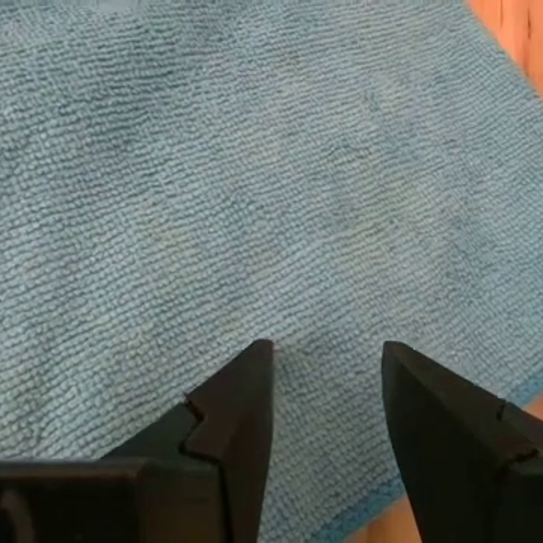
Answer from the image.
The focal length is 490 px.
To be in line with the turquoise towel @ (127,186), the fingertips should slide 2 inches to the left.
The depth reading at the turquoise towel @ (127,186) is 4 inches.
